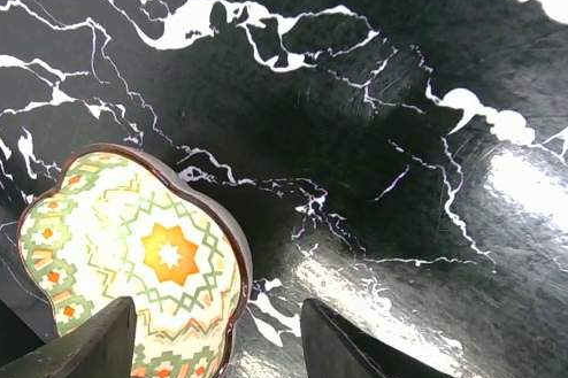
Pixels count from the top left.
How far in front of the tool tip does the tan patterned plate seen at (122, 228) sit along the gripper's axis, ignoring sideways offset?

I'd say 54 millimeters.

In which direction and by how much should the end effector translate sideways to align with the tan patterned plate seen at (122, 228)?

For the tan patterned plate seen at (122, 228): 42 millimeters to the left.

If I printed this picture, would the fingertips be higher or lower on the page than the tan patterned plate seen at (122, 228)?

In the picture, the fingertips appear lower than the tan patterned plate seen at (122, 228).

